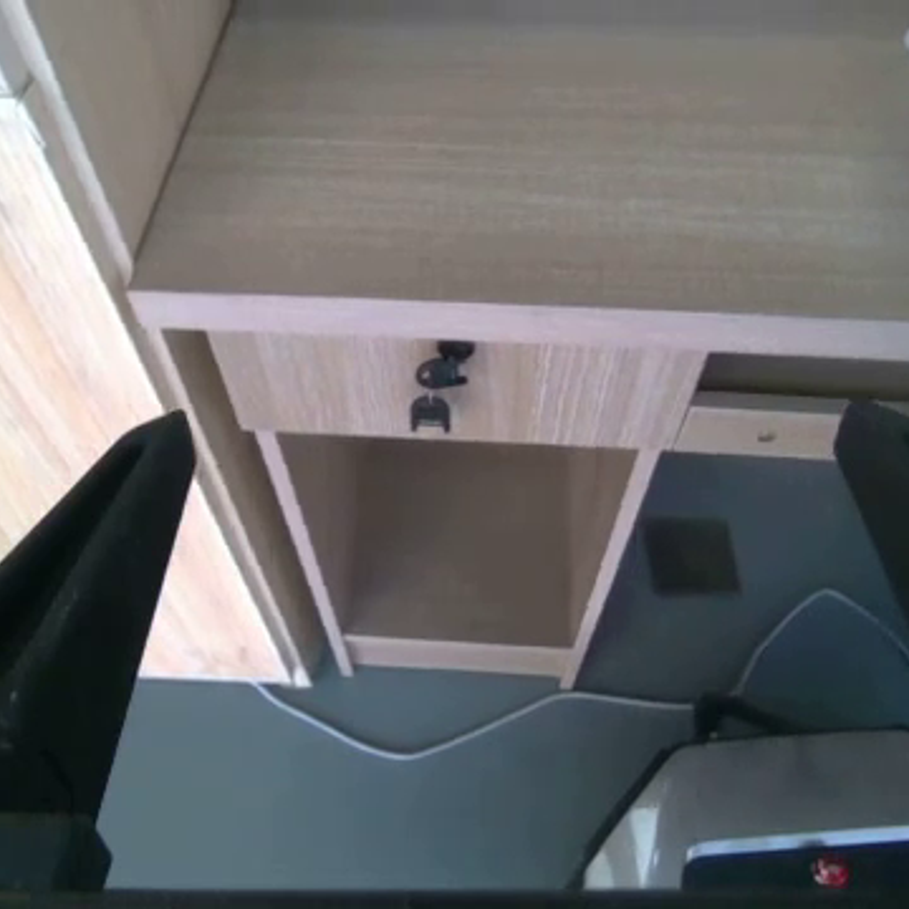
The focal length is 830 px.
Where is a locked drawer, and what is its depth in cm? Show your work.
Location: (544, 392)
Edges: (226, 380), (688, 401)
Size in the image = sqrt((688 - 226)**2 + (401 - 380)**2) = 462 px
True size ~ 28.5 cm
Depth = focal length * true size / size in the image = 830 * 28.5 / 462 = 51.2 cm
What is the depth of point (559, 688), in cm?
103.5
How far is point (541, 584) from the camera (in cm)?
98.7
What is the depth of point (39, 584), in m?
0.10
